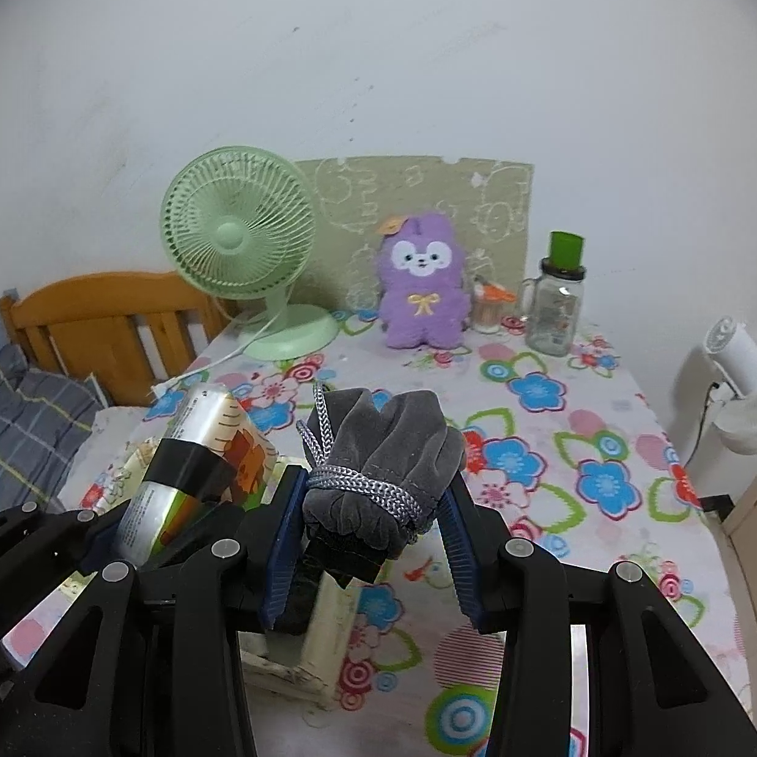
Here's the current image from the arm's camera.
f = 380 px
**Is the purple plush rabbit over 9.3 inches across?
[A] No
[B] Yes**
[A]

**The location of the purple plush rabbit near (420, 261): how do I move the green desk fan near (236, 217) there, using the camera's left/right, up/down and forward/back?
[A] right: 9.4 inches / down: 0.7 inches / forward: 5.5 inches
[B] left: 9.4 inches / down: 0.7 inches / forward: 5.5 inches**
[A]

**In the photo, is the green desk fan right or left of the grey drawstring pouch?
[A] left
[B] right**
[A]

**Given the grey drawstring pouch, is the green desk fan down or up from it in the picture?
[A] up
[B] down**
[A]

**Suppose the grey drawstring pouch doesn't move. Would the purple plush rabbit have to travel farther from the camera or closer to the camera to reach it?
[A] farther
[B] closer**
[B]

